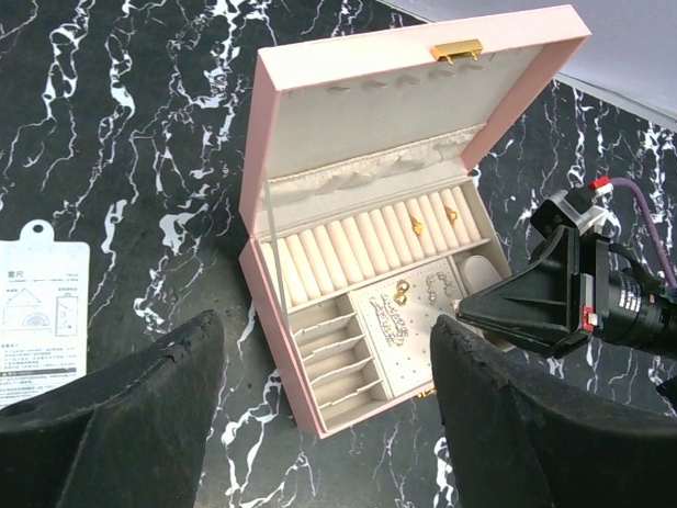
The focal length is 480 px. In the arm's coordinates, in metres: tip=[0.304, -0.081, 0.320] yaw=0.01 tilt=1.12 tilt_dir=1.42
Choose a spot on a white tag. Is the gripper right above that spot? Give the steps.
White tag: pixel (32, 313)
Spot straight below the gripper: (223, 356)
Error right in the picture ≈ -0.159 m
Error up in the picture ≈ 0.034 m
Picture right, in the arm's axes = (cos(yaw), sin(yaw)) = (cos(0.01), sin(0.01)) = (1.000, 0.010)
Picture up, in the arm's axes = (-sin(yaw), cos(yaw)) = (-0.010, 1.000)
Move = error right × picture right + error up × picture up = -0.159 × (1.000, 0.010) + 0.034 × (-0.010, 1.000) = (-0.159, 0.032) m
New position = tip + move = (0.304, -0.081) + (-0.159, 0.032) = (0.145, -0.049) m
Distance to move = √((-0.159)² + 0.032²) = 0.162 m
Lined up (within 0.02 m)? 0.162 ≥ 0.02, so no
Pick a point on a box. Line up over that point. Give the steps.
Box: pixel (384, 106)
Spot straight below the gripper: (223, 356)
Error right in the picture ≈ 0.082 m
Error up in the picture ≈ 0.164 m
Picture right, in the arm's axes = (cos(yaw), sin(yaw)) = (cos(0.01), sin(0.01)) = (1.000, 0.010)
Picture up, in the arm's axes = (-sin(yaw), cos(yaw)) = (-0.010, 1.000)
Move = error right × picture right + error up × picture up = 0.082 × (1.000, 0.010) + 0.164 × (-0.010, 1.000) = (0.080, 0.165) m
New position = tip + move = (0.304, -0.081) + (0.080, 0.165) = (0.384, 0.084) m
Distance to move = √(0.080² + 0.165²) = 0.183 m
Lined up to begin with (within 0.02 m)? 0.183 ≥ 0.02, so no
